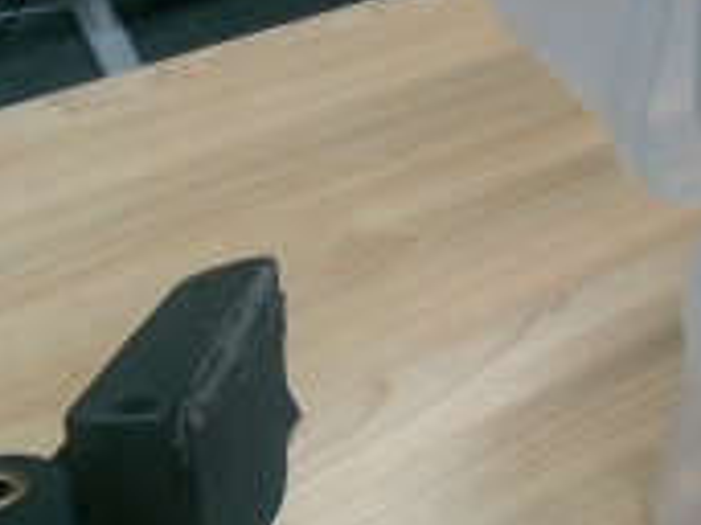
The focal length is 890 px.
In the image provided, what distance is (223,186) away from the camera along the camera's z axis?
1.342 feet

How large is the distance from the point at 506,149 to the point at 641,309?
0.112 metres

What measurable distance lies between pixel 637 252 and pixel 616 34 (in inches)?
6.35

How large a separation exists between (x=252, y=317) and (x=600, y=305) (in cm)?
26.4

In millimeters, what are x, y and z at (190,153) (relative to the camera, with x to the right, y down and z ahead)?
(-71, -49, 428)

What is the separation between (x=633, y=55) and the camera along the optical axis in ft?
0.692

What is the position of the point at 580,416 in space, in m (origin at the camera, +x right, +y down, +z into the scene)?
(0.081, 0.054, 0.303)

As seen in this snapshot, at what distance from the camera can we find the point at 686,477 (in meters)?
0.240

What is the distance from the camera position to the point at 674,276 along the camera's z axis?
34.5cm

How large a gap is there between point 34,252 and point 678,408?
0.271 m

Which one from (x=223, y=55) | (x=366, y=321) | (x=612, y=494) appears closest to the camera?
(x=612, y=494)

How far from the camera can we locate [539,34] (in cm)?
24.3

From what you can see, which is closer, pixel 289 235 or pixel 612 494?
pixel 612 494

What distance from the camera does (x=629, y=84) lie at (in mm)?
215

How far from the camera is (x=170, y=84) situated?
0.468 metres

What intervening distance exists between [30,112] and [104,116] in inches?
1.43

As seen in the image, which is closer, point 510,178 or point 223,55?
point 510,178

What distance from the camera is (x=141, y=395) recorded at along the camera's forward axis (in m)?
0.079

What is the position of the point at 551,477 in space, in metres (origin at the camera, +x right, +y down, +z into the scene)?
(0.067, 0.072, 0.287)

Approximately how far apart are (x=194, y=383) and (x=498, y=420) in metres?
0.238

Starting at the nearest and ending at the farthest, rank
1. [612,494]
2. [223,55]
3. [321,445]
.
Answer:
[612,494] → [321,445] → [223,55]

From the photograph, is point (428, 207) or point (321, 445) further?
point (428, 207)

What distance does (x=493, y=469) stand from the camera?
292 mm
